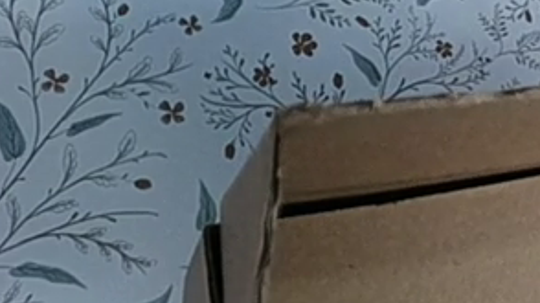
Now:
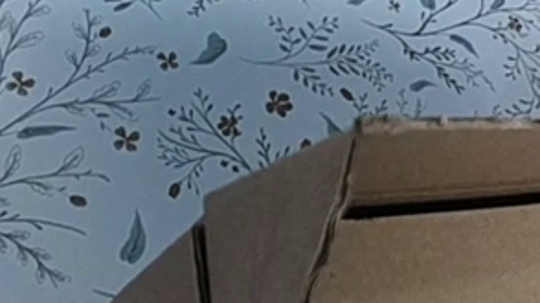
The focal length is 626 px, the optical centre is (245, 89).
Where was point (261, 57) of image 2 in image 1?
[276, 2]
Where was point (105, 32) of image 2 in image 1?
[123, 9]
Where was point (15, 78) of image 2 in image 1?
[48, 76]
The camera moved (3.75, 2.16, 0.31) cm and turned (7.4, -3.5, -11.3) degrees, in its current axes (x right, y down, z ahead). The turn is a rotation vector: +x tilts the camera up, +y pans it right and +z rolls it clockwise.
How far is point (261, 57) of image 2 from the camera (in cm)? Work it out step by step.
Same point in image 1: (276, 2)
Lens distortion: small
Corrected for the turn = (276, 2) rotated by (-7.4, 3.5, 11.3) degrees = (322, 94)
Parallax in x = 322 - 261 = 61 px
Pixels from centre = 322 - 245 = 77 px
Depth = (focal length * move right - pixels from centre * move ahead) / parallax = (626 * 3.75 - 77 * 0.31) / 61 = (2347.5 - 23.87) / 61 = 2323.63 / 61 = 38.1 cm
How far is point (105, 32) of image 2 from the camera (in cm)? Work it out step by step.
Same point in image 1: (123, 9)
Lens distortion: small
Corrected for the turn = (123, 9) rotated by (-7.4, 3.5, 11.3) degrees = (173, 72)
Parallax in x = 173 - 105 = 68 px
Pixels from centre = 173 - 245 = -72 px
Depth = (focal length * move right - pixels from centre * move ahead) / parallax = (626 * 3.75 - (-72) * 0.31) / 68 = (2347.5 - (-22.32)) / 68 = 2369.82 / 68 = 34.9 cm
